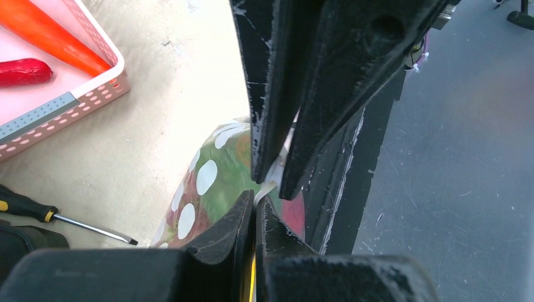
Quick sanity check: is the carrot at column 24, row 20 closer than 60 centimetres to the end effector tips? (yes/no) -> yes
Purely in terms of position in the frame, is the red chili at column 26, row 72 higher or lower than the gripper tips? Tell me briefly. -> The red chili at column 26, row 72 is higher in the frame.
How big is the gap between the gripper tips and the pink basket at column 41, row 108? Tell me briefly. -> Looks like 26.2 centimetres.
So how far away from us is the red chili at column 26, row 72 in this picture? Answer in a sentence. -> It's roughly 31.8 centimetres from the lens.
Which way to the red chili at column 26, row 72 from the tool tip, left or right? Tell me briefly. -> Left, no doubt.
